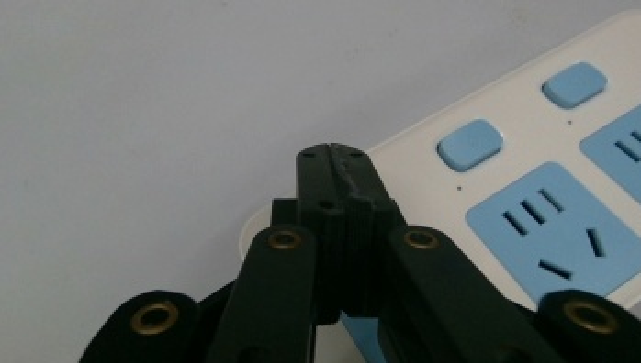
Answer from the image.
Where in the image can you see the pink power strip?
can't see any pink power strip
Locate a power strip and estimate the distance from the camera (millimetres).
(555,176), 114 millimeters
